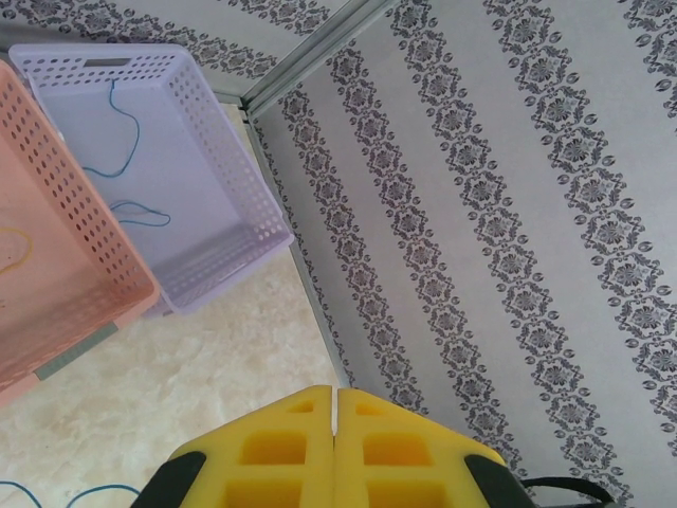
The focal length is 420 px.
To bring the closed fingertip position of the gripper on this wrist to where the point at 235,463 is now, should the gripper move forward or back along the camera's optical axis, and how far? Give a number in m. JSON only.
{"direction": "back", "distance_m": 0.031}

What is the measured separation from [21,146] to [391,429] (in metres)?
0.55

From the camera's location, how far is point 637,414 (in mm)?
565

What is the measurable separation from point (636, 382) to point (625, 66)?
0.41 metres

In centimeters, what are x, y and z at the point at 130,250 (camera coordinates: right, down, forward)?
(-22.0, -0.8, 45.3)

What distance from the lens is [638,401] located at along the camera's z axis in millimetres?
562

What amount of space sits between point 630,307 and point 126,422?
65.0 cm

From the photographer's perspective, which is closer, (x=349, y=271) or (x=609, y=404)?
(x=609, y=404)

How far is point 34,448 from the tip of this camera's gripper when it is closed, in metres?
0.45

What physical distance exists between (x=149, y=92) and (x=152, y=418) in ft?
1.56

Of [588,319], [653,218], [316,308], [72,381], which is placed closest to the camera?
[72,381]

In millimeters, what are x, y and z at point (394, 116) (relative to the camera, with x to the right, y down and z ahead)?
(105, -237, 699)

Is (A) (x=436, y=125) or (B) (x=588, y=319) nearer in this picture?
(B) (x=588, y=319)

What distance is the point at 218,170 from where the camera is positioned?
0.68 m

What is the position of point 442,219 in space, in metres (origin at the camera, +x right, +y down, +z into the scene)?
(0.182, -0.062, 0.680)

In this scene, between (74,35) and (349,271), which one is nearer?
(74,35)

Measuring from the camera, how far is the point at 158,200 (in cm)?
59.3

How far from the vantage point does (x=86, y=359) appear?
0.46 meters

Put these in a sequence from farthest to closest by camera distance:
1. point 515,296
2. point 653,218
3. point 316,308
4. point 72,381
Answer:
point 316,308 > point 515,296 > point 653,218 > point 72,381

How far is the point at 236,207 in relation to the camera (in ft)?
2.27

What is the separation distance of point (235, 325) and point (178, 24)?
17.54 inches

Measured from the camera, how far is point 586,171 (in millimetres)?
552

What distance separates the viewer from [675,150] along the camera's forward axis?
1.627ft

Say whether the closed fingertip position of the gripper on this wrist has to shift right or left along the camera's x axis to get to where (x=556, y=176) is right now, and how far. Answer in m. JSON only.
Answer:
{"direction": "right", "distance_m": 0.312}

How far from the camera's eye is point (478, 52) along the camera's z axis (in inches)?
23.81

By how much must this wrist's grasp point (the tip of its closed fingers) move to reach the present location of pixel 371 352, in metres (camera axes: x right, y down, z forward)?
(0.077, 0.150, 0.709)

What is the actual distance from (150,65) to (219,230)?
259 millimetres
